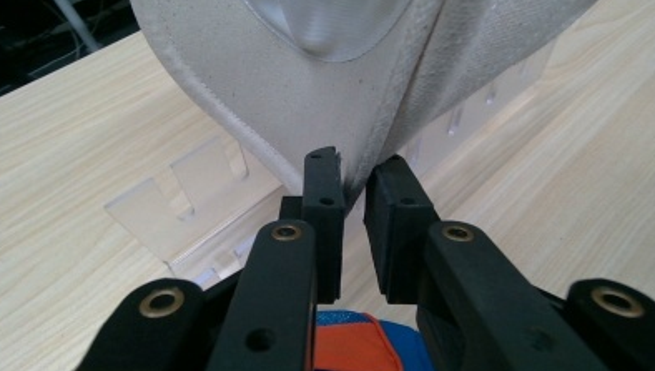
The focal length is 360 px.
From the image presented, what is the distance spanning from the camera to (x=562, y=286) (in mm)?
194

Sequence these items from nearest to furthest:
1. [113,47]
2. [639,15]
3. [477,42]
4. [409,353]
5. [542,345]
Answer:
1. [542,345]
2. [477,42]
3. [409,353]
4. [639,15]
5. [113,47]

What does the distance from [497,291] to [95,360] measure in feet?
0.200

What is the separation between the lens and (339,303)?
201 mm

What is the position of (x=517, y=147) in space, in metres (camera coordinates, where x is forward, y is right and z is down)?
(0.252, 0.134, -0.027)

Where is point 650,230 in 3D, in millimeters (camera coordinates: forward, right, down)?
(207, 187, 26)

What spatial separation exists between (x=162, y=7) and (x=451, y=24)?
0.142 m

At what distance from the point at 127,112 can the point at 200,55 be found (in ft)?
0.612

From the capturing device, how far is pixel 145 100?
0.324 meters

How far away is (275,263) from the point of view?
6.7 centimetres

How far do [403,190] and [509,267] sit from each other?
3.1cm

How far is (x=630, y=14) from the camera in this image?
12.96 inches

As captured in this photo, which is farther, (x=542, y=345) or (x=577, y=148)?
(x=577, y=148)

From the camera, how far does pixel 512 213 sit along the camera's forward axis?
22.2 cm

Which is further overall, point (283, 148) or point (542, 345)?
point (283, 148)

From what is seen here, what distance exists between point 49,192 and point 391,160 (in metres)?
0.281

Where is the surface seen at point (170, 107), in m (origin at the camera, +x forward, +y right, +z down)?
(0.314, -0.138, -0.069)

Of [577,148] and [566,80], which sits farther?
[566,80]

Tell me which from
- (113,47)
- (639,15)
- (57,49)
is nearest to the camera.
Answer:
(639,15)

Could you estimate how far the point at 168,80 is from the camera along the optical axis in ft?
1.106

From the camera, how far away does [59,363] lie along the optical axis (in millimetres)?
198

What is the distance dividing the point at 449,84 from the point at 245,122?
0.357 feet

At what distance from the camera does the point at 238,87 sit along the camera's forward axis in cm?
17.2
